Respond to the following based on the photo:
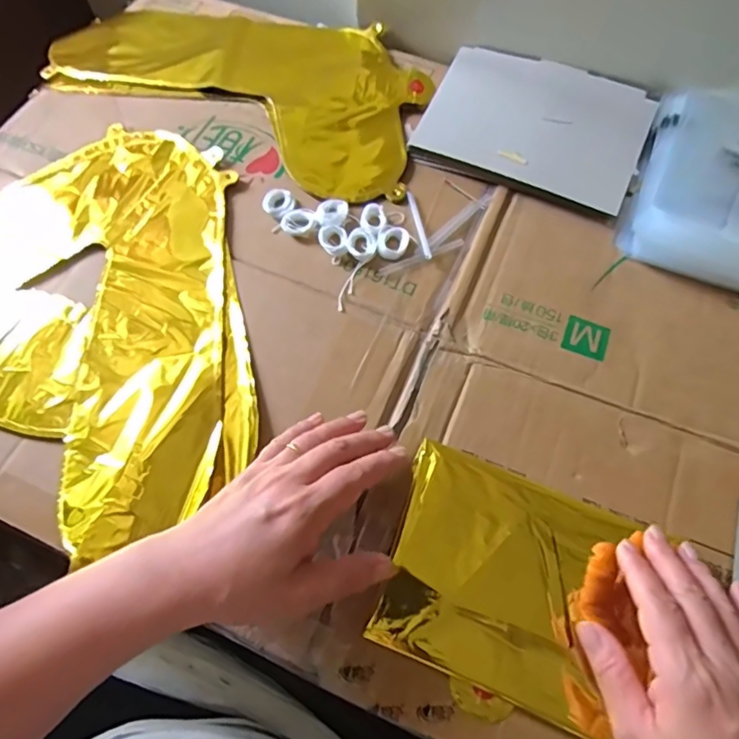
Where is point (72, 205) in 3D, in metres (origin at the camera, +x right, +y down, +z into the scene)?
(-0.271, -0.149, 0.489)

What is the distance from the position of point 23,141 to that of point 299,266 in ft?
1.057

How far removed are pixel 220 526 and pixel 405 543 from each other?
0.394ft

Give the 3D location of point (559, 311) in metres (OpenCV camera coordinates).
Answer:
(0.153, -0.047, 0.431)

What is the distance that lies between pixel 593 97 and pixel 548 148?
0.089 metres

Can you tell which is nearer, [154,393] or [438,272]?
[154,393]

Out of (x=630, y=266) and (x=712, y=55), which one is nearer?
(x=630, y=266)

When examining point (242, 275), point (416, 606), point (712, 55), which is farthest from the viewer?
point (712, 55)

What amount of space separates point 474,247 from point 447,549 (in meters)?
0.257

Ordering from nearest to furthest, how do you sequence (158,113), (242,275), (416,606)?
(416,606) < (242,275) < (158,113)

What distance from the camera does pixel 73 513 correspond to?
13.85 inches

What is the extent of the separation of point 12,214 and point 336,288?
0.299 m

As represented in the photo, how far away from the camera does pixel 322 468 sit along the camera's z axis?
30.8cm

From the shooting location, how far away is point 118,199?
47.9 centimetres

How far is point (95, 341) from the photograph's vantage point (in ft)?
1.343

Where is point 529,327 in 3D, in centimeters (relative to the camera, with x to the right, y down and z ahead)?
(12.7, -3.3, 42.5)

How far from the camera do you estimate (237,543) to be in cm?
27.6

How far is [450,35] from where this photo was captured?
65.0 centimetres

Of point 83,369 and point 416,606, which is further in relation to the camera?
point 83,369

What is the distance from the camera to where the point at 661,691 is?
0.862ft

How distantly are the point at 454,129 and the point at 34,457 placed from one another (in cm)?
45.7

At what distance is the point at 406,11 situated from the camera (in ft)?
2.015

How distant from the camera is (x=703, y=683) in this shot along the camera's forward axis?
252 mm
